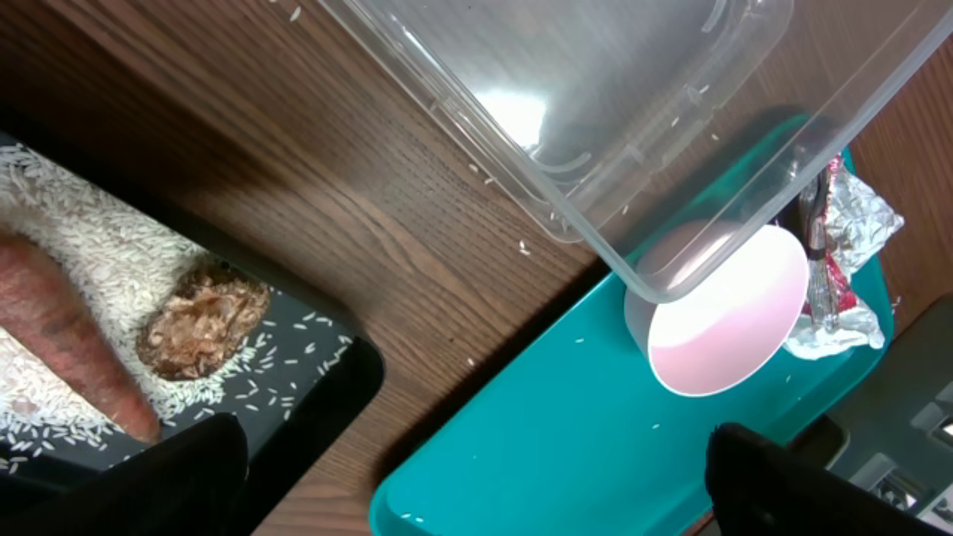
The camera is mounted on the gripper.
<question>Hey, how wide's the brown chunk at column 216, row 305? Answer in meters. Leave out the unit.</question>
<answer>0.036</answer>
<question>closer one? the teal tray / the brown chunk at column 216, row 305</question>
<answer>brown chunk</answer>
